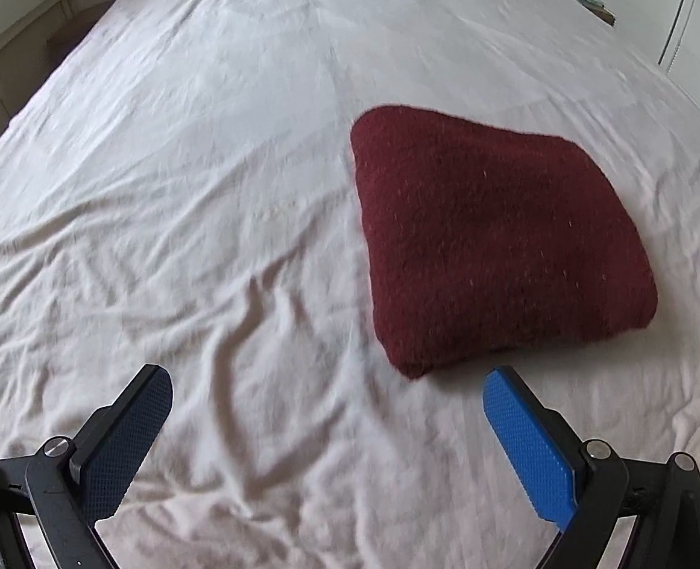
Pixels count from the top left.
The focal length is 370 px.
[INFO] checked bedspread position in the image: not in view
[INFO] lens-to-spot at (381, 77) distance (millimeters): 476
[INFO] folded maroon garment pixel: (494, 240)
